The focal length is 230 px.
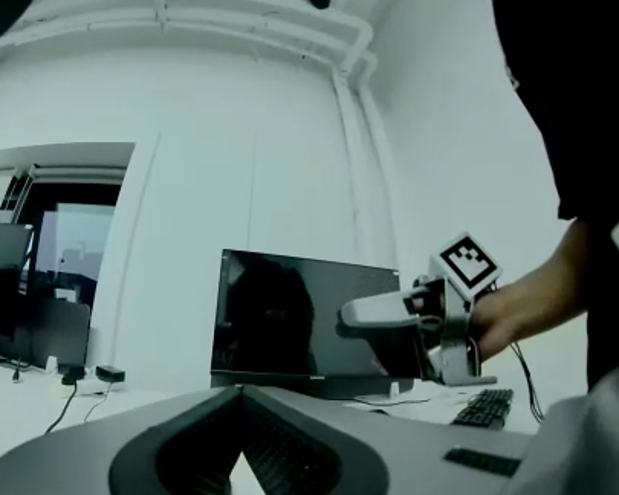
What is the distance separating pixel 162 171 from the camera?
86.7 centimetres

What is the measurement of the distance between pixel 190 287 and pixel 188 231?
0.233 metres

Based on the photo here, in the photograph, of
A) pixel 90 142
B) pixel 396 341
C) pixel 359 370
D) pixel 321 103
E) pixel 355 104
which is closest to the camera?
pixel 396 341

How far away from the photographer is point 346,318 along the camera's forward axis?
0.788ft

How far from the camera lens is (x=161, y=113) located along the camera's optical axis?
969mm

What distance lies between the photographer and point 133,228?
727 millimetres

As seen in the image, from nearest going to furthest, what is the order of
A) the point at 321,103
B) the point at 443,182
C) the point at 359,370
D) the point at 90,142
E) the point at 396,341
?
the point at 396,341
the point at 359,370
the point at 90,142
the point at 443,182
the point at 321,103

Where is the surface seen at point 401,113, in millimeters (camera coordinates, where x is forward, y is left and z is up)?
(1644, -704, 973)

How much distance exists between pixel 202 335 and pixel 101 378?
0.372m

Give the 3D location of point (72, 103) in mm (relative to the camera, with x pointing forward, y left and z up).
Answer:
(780, 1244, 919)

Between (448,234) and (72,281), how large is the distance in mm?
1935

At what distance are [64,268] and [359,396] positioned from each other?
1.470m

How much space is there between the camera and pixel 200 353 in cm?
69.5

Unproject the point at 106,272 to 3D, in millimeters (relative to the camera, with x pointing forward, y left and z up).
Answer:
(616, 719, -71)

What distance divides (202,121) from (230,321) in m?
1.033

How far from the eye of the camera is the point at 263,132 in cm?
116.7

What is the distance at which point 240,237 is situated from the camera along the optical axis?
91.3 cm

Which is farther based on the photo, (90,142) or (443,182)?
(443,182)

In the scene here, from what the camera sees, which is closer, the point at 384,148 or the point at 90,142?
the point at 90,142

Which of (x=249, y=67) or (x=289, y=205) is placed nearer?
(x=289, y=205)

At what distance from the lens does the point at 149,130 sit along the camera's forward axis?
89.9cm

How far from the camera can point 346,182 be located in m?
1.264

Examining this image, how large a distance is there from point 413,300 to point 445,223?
1.206m
